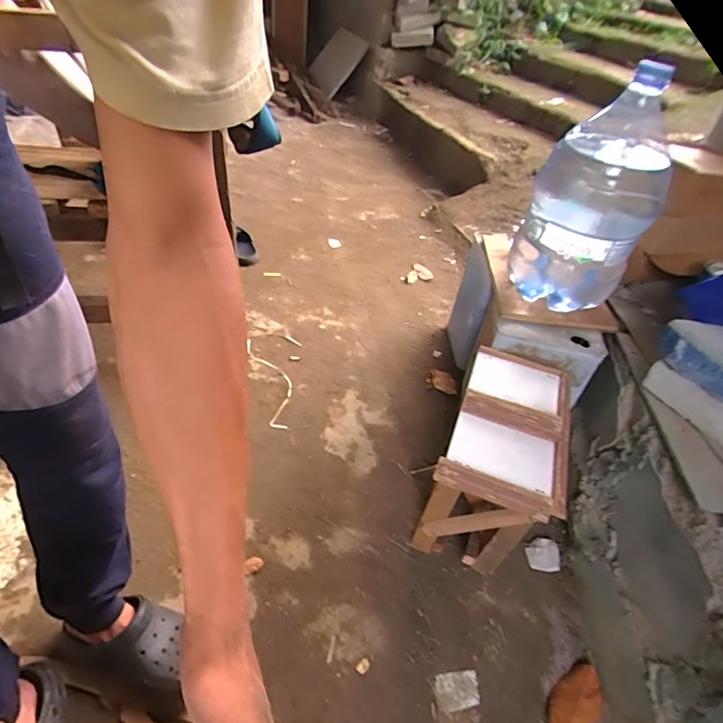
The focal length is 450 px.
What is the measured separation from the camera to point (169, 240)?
261mm

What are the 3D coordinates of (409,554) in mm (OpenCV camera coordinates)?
(100, 405, 951)

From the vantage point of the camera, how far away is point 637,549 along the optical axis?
81.2cm

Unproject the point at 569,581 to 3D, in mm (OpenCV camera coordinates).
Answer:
(430, 454, 935)

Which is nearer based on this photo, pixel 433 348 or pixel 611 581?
pixel 611 581

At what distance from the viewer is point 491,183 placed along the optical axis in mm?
2066

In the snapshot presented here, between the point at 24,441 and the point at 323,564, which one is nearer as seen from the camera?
the point at 24,441

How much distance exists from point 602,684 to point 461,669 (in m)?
0.256

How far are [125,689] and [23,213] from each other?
0.741 m

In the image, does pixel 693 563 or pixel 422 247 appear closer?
pixel 693 563

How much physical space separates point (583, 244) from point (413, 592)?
74.8 cm

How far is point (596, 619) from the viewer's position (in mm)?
854

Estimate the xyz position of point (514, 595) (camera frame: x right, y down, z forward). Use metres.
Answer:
(0.309, 0.473, 0.916)

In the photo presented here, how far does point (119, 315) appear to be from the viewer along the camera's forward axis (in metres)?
0.273

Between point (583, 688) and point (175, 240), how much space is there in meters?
0.991

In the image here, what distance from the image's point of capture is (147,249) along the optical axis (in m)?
0.258

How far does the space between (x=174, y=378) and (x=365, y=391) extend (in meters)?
1.025

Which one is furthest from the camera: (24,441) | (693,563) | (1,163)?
(693,563)

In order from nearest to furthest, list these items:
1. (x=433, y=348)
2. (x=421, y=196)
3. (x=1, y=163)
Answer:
(x=1, y=163) → (x=433, y=348) → (x=421, y=196)

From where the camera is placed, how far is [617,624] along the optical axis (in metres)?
0.807

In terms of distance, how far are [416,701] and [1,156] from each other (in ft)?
3.096

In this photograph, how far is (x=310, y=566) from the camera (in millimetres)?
909

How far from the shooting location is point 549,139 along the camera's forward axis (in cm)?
208.6
